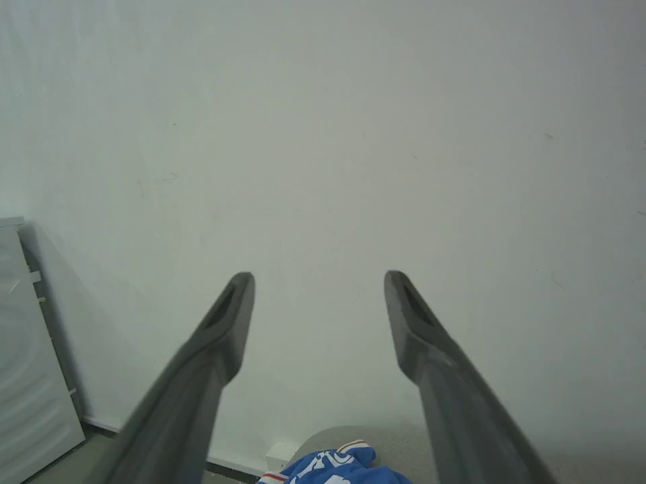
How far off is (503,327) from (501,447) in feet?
1.924

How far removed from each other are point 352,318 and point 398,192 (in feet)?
0.902

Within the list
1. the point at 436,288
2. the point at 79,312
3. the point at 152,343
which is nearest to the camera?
the point at 436,288

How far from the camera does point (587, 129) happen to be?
0.450m

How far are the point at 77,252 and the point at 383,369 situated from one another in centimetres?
105.1

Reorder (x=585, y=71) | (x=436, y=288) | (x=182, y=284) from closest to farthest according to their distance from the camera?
(x=585, y=71) < (x=436, y=288) < (x=182, y=284)

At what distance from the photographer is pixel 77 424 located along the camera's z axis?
1234 mm

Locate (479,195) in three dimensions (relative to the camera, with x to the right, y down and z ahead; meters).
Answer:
(0.255, -0.075, 0.535)

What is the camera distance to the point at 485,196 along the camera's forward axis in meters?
0.531

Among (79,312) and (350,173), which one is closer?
(350,173)

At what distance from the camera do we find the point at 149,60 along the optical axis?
0.786m

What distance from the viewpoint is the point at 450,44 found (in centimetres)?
50.4

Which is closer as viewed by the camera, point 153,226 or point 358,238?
point 358,238

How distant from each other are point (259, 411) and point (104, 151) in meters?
0.827

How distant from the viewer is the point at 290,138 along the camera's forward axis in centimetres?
66.3

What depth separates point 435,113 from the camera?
53.6 centimetres

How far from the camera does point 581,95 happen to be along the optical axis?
0.444m

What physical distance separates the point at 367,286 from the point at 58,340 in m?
1.248

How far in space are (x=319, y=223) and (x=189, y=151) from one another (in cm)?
37.2

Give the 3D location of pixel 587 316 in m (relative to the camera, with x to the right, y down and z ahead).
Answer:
(0.409, 0.117, 0.497)

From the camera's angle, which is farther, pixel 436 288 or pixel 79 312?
pixel 79 312

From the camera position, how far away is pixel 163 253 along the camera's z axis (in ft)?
2.986

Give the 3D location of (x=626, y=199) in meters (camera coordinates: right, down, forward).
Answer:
(0.429, -0.060, 0.446)
